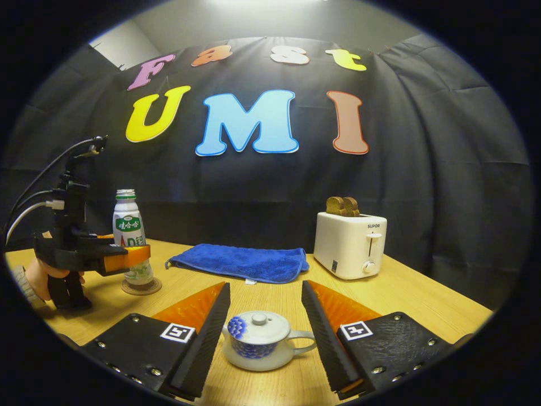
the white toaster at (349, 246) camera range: 36 cm
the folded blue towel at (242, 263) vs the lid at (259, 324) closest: the lid
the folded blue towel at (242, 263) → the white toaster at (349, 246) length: 26 cm
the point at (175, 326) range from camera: 6 cm
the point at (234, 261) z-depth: 43 cm
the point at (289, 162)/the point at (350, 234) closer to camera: the point at (350, 234)
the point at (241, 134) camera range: 58 cm
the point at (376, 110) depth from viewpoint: 59 cm
